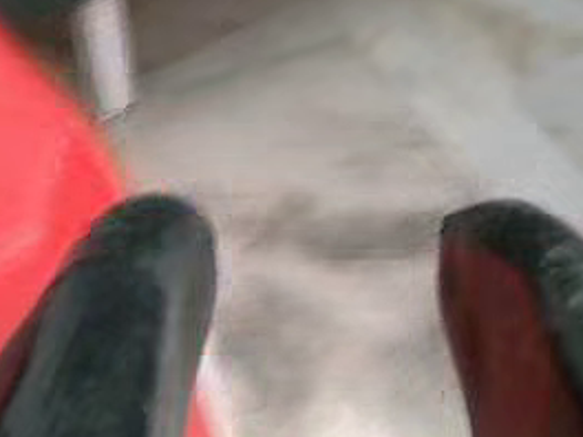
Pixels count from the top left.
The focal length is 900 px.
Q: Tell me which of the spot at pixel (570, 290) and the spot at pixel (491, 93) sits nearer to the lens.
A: The spot at pixel (570, 290) is closer to the camera.
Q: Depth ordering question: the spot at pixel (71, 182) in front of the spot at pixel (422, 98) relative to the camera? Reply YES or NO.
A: YES.
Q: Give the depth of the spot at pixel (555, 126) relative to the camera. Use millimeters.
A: 960 millimetres from the camera.
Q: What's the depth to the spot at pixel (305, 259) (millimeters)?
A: The spot at pixel (305, 259) sits about 842 millimetres away.
